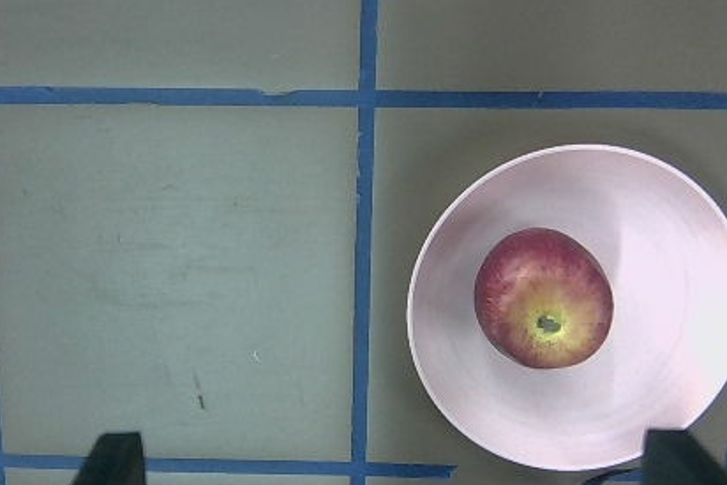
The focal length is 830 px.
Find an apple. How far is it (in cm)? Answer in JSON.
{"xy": [542, 291], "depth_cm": 43.1}
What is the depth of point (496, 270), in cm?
44.7
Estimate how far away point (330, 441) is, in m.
0.53
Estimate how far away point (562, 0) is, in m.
0.47
